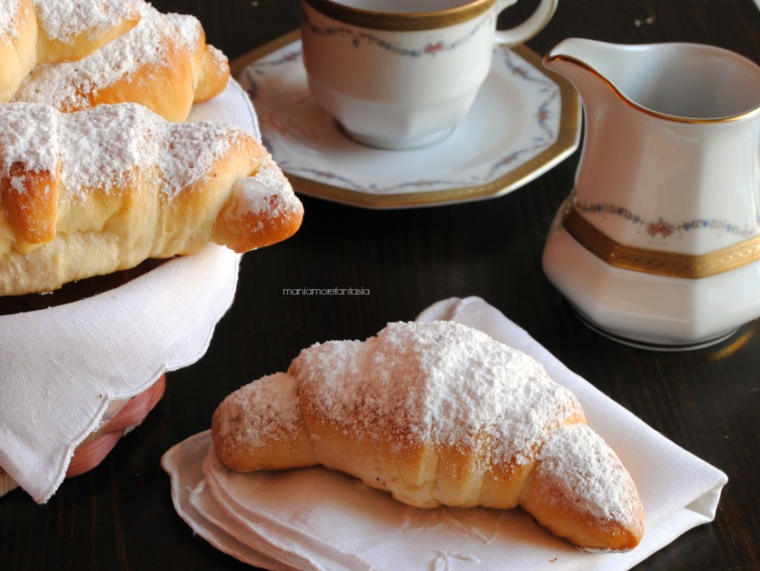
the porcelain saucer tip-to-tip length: 140 mm
